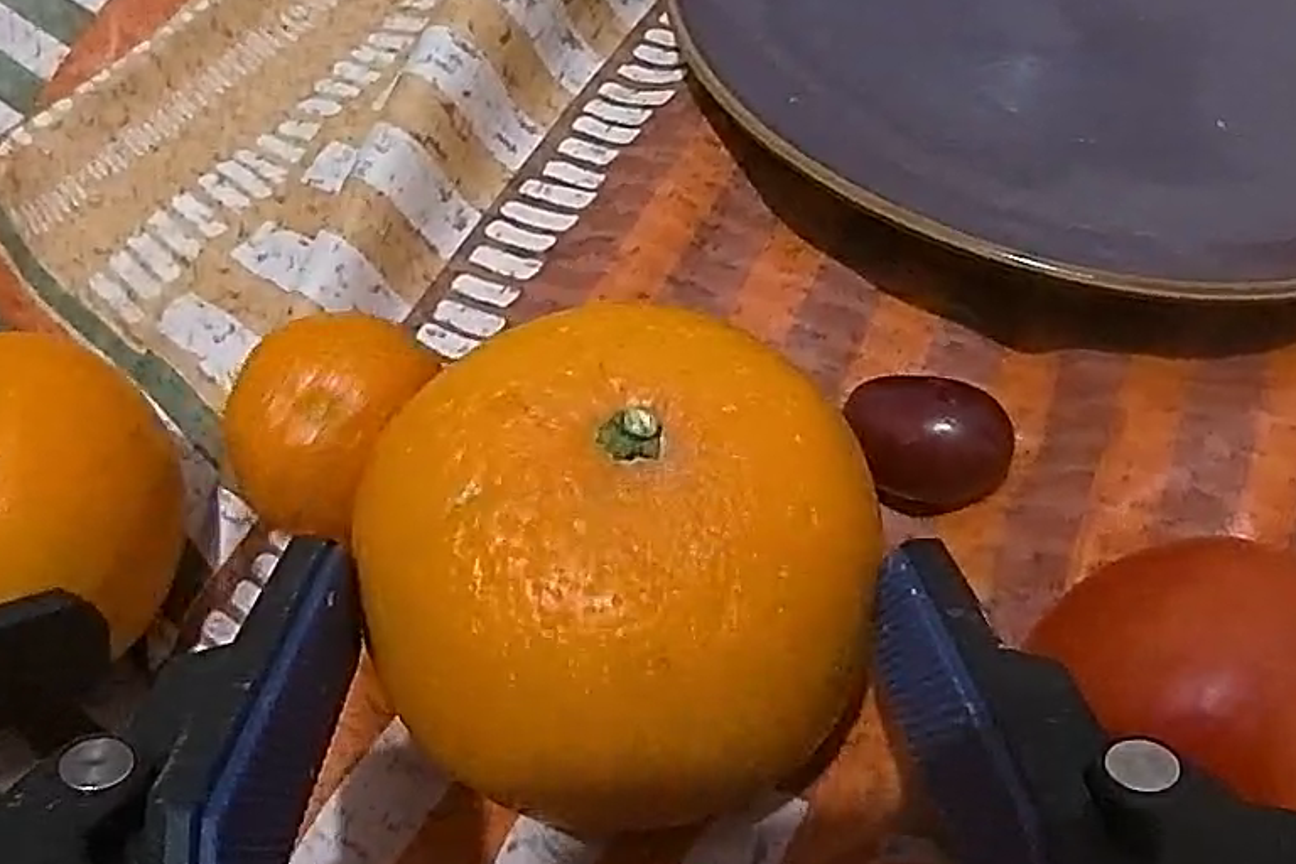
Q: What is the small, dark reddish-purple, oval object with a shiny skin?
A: It looks like a dark red grape.
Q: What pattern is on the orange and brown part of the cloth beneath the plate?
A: Stripes
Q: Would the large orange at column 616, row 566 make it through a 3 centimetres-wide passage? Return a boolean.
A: False
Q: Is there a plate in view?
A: Yes, at the top right.
